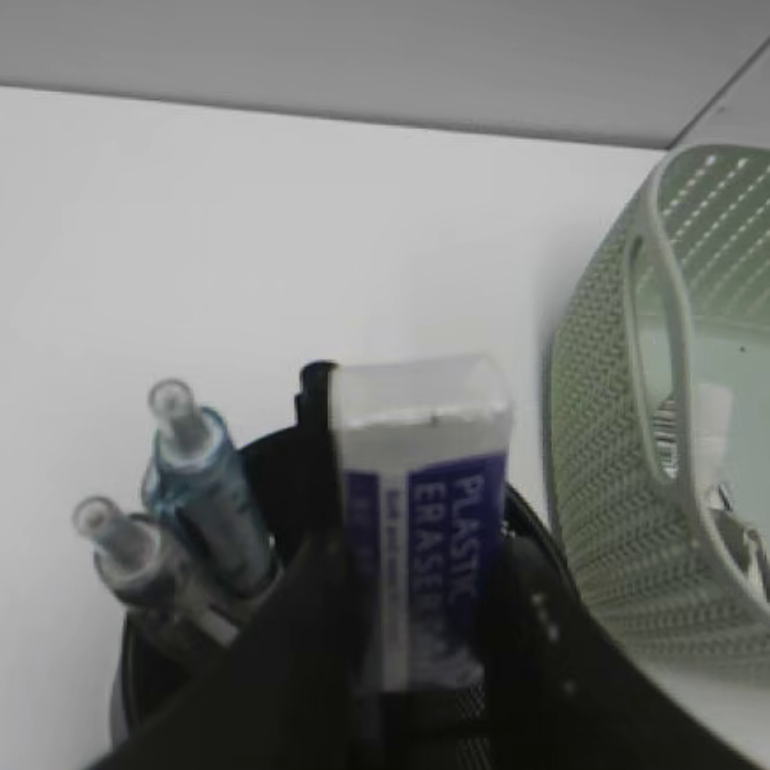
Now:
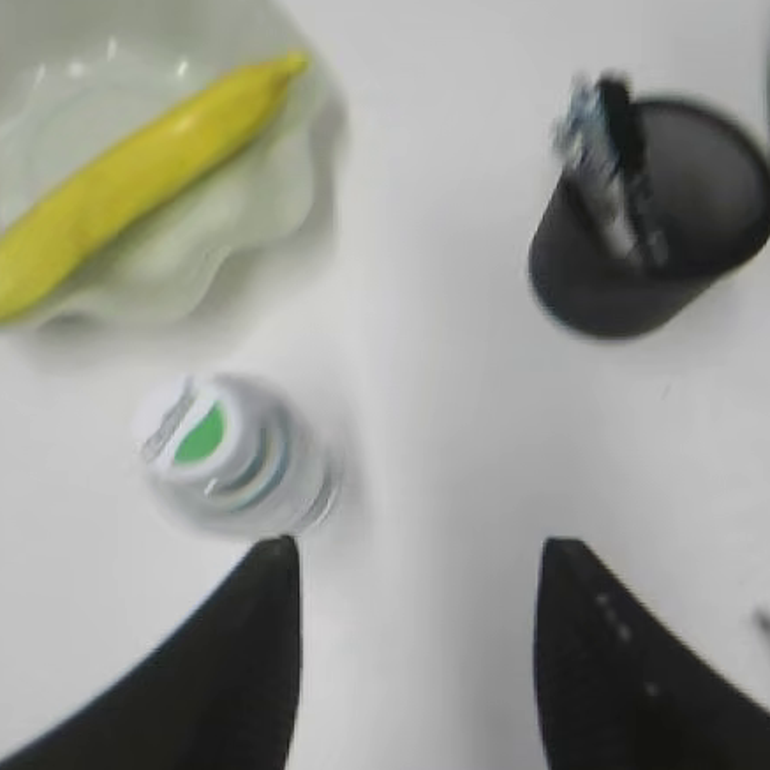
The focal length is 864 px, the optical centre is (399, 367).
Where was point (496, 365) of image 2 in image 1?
out of view
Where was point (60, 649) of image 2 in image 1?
out of view
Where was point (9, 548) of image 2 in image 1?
out of view
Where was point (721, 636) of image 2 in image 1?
out of view
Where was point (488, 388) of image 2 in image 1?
out of view
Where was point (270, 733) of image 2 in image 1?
on the gripper
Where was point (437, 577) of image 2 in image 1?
out of view
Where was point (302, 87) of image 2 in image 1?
out of view
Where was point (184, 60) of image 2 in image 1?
out of view
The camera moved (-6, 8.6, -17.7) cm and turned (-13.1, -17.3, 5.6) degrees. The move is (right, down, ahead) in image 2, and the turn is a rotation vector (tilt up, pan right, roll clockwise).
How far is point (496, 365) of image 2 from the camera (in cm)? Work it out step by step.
In image 1: out of view, so can't triangulate
Estimated depth ≈ 41.4 cm
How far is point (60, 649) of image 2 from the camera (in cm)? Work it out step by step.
In image 1: out of view, so can't triangulate
Estimated depth ≈ 38.9 cm
